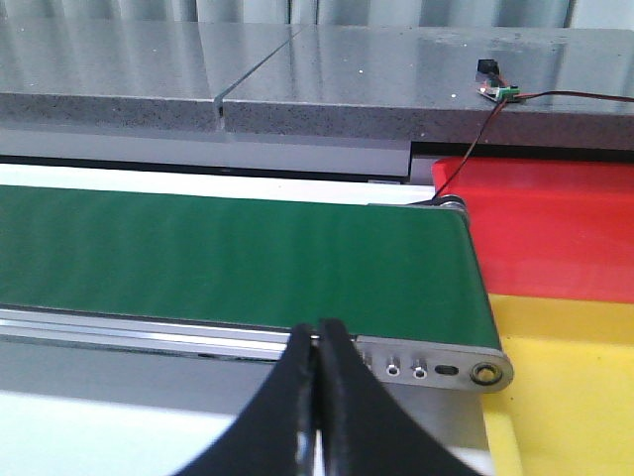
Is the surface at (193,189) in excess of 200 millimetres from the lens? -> Yep.
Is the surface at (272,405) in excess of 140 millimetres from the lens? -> Nope.
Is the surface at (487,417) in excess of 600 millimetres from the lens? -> Nope.
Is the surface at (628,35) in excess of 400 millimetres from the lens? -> Yep.
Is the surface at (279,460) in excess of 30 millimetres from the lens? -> Yep.
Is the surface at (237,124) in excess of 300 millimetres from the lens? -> Yep.
